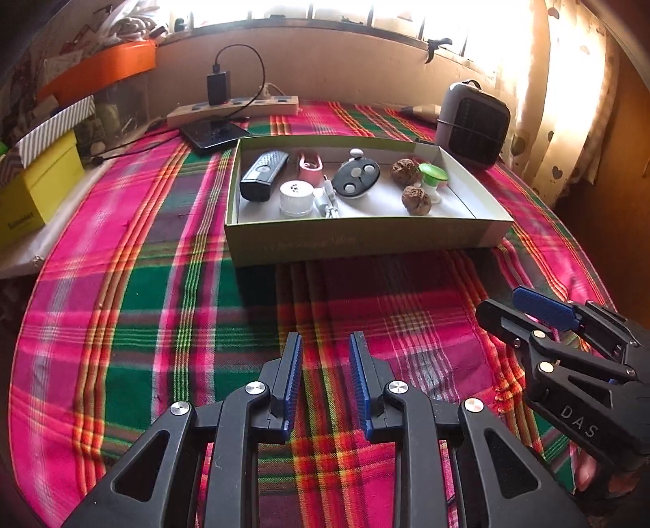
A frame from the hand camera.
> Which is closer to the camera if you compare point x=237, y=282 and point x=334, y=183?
Point x=237, y=282.
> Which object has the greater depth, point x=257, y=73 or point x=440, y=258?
Point x=257, y=73.
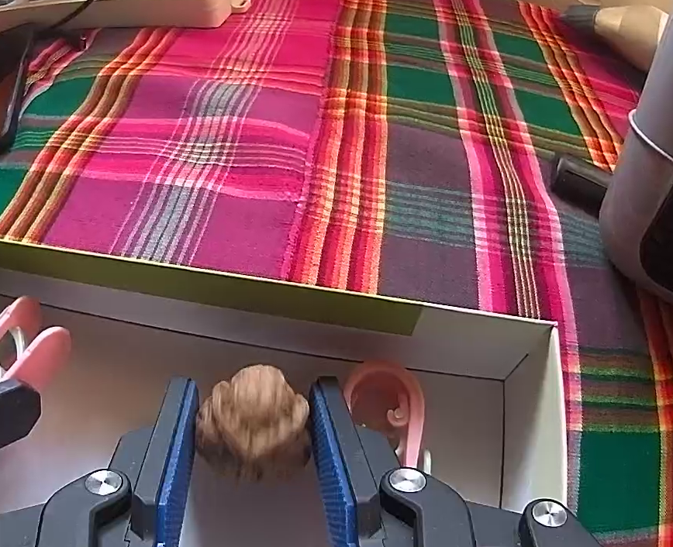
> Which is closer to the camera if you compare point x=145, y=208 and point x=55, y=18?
Point x=145, y=208.
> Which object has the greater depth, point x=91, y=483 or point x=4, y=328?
Point x=4, y=328.
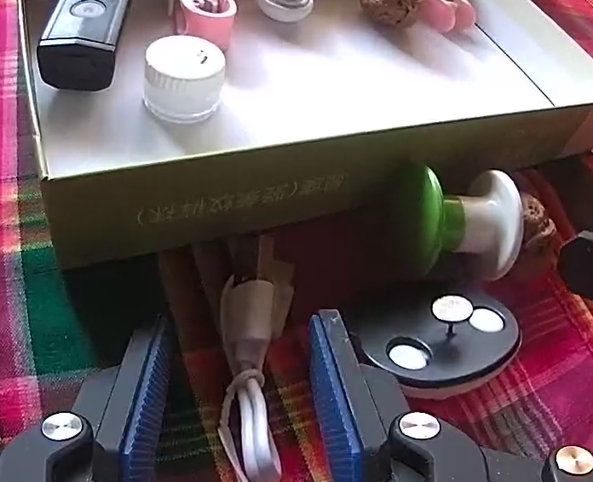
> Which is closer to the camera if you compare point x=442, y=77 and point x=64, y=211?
Point x=64, y=211.
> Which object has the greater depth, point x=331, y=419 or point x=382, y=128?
Point x=382, y=128.
